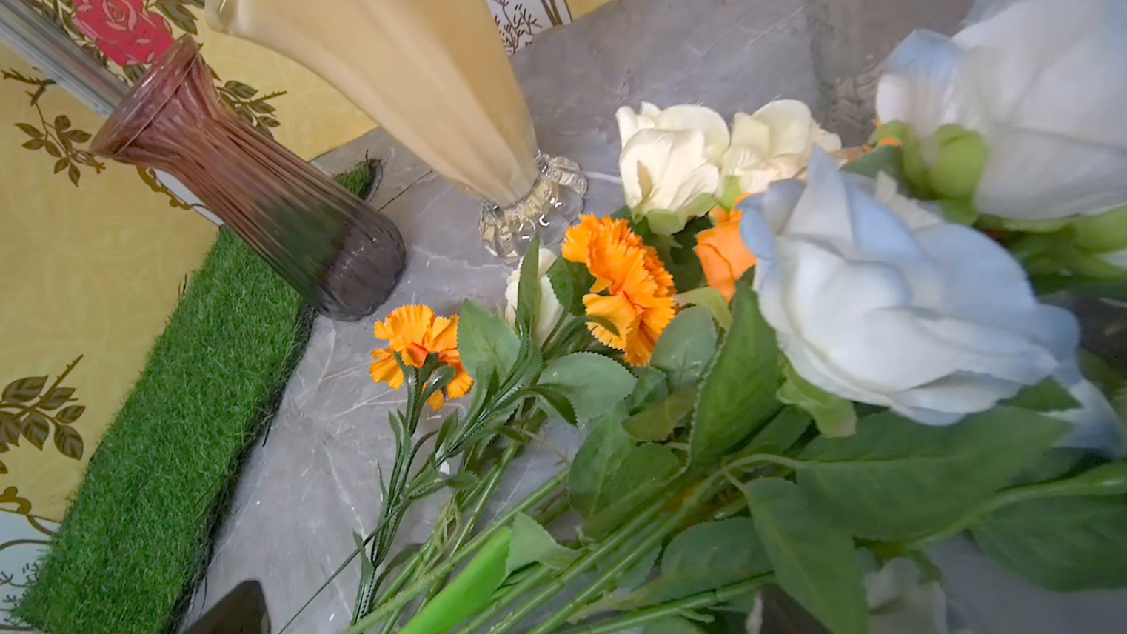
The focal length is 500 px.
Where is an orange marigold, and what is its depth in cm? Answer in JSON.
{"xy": [633, 291], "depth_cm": 24.2}
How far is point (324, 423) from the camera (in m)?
0.41
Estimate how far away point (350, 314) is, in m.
0.45
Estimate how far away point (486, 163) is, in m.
0.32
